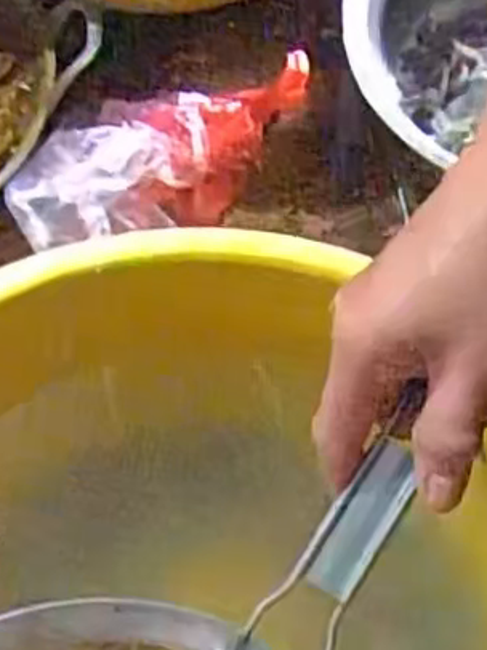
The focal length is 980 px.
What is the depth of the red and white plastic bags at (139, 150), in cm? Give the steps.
Edges: (7, 187), (299, 106)
Actual size ≈ 21.3 cm
Apparent size = sqrt((299 - 7)^2 + (187 - 106)^2) = 303 px
Distance = focal length * actual size / apparent size = 980 * 21.3 / 303 = 68.9 cm
